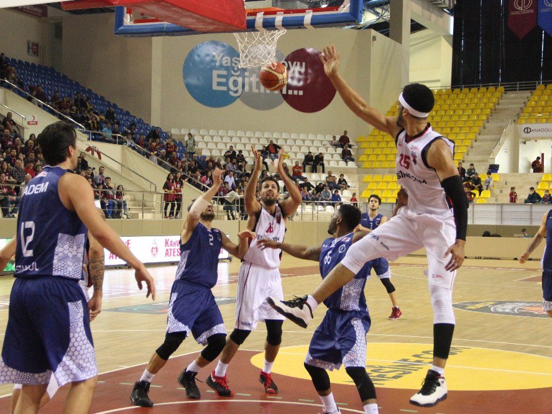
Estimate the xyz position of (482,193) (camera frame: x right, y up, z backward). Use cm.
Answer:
(801, 54, -2788)

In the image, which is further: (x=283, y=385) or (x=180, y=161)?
(x=180, y=161)

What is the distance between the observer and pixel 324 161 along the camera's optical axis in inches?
1210

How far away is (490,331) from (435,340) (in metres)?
6.08

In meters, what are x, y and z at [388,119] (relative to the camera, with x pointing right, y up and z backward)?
(0.78, 0.60, -4.96)

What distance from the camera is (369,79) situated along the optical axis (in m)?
33.2

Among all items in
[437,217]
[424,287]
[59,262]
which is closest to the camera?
[59,262]

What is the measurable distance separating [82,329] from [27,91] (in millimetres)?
24328

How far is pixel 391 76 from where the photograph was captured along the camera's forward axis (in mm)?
34577

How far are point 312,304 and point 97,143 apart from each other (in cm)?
2104

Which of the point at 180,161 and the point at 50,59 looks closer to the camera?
the point at 180,161

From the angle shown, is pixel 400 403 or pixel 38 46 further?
pixel 38 46

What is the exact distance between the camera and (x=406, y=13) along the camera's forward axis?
34673 mm

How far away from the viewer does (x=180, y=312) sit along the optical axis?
619cm

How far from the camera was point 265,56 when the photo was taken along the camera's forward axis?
20.9m

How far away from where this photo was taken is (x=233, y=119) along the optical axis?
1244 inches

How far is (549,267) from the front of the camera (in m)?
8.59

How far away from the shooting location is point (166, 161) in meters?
26.4

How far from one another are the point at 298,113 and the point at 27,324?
96.1 ft

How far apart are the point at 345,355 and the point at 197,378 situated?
239cm

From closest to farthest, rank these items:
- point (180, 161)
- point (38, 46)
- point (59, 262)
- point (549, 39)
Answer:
1. point (59, 262)
2. point (180, 161)
3. point (38, 46)
4. point (549, 39)

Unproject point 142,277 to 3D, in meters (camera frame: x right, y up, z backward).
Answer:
(-0.70, -0.37, -3.78)

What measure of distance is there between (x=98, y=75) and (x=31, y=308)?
2848 cm
